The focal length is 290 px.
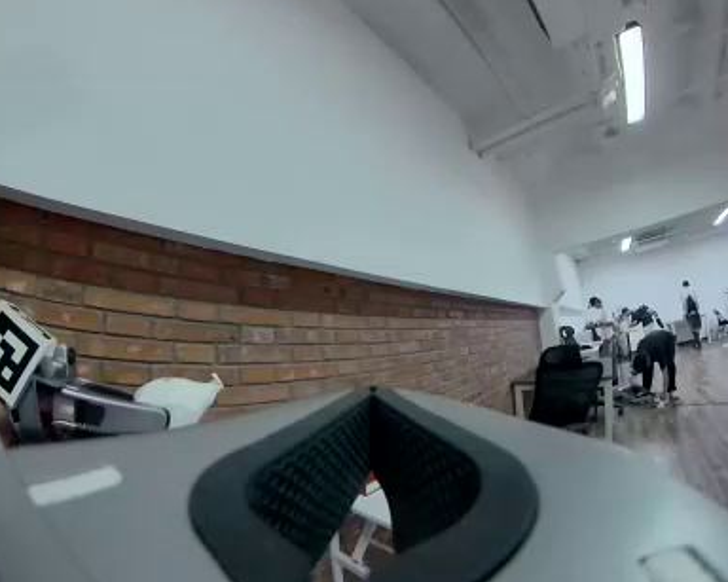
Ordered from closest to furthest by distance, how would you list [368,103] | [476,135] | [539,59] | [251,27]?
[251,27], [368,103], [539,59], [476,135]

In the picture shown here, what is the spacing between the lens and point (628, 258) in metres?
4.364

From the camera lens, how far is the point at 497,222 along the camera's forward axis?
2.288 m

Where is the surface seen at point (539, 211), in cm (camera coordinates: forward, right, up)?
(330.8, 231.9, 100.4)

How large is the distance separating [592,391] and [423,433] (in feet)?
6.742

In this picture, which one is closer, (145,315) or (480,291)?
(145,315)

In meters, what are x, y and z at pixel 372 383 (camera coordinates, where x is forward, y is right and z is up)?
(1.175, 0.034, -0.385)

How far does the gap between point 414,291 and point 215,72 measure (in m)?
1.278

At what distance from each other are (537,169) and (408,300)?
305.4 centimetres

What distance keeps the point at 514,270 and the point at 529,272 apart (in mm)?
562

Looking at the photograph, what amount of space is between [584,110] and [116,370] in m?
3.053

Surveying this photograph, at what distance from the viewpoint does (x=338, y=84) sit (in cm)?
111.4

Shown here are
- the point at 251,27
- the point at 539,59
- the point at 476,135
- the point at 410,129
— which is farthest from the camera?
the point at 476,135

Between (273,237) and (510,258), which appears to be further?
(510,258)

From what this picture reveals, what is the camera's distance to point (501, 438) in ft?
0.237

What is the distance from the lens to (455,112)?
2185 mm

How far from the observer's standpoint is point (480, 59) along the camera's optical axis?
5.538 feet

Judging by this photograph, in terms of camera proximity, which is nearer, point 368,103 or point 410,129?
point 368,103

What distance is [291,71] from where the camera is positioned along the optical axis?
92.3 cm

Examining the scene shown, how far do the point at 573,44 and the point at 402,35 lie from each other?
1.478 metres

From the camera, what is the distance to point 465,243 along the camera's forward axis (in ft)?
5.628

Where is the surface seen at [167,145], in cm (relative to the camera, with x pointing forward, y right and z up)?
(59.9, -51.3, 36.0)

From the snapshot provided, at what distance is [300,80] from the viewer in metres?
0.953
